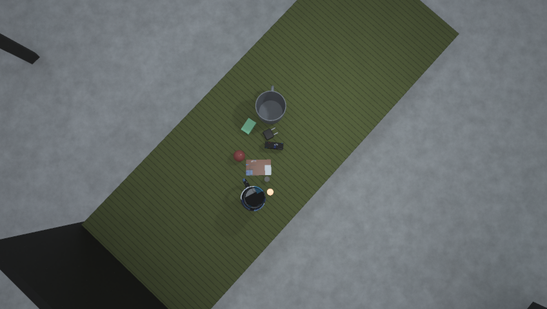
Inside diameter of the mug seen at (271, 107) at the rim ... 9.3 cm
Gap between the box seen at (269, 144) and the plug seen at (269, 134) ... 0.7 cm
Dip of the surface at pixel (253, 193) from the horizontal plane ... 0 deg
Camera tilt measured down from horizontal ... 85 deg
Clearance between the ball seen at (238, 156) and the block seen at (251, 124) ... 6.1 cm
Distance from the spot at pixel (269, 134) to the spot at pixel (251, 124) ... 6.9 cm
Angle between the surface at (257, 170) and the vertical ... 90 deg
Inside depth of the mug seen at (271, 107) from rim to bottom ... 9.2 cm
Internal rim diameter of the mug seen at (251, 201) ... 7.2 cm
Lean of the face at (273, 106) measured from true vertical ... 90 deg
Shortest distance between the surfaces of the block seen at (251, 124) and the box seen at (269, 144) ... 6.2 cm
